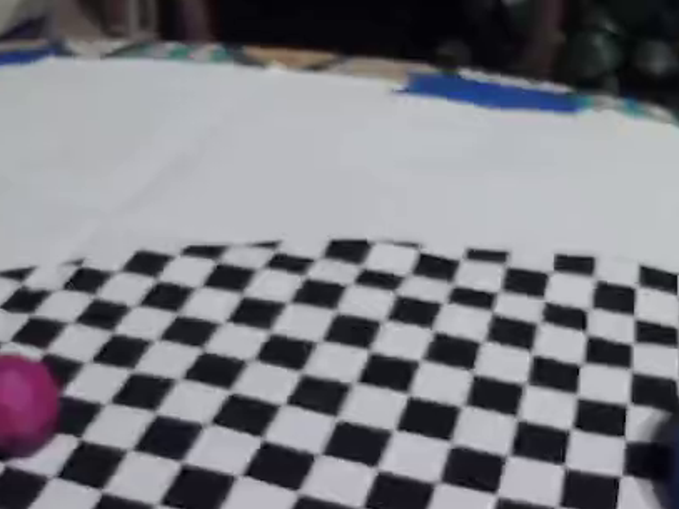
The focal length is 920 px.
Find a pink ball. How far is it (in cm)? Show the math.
Position in the image: (12, 401)
Edges: (12, 354), (12, 458)
Size in the image = 458 - 354 = 104 px
Actual size ≈ 3.5 cm
Depth = focal length × actual size / size in the image = 920 × 3.5 / 104 = 31.0 cm
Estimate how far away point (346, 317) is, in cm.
36.6
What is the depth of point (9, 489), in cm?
29.1
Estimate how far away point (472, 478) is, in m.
0.295
